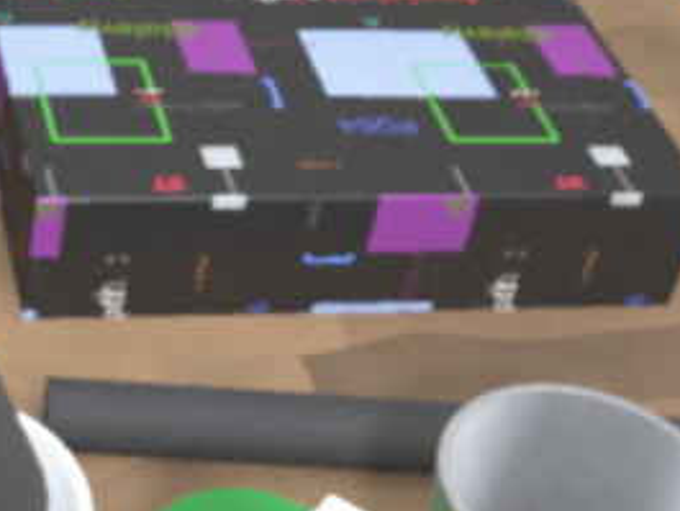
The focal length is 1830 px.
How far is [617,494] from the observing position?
521 mm

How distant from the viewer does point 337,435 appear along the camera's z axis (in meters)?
0.605

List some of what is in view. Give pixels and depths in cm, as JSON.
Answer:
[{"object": "box", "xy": [316, 142], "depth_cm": 67.8}]

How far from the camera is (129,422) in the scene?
23.19 inches

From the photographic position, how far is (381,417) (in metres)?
0.610

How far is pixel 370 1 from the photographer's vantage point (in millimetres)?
770

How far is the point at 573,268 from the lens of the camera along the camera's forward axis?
70.7 cm

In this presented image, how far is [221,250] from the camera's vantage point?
2.146ft
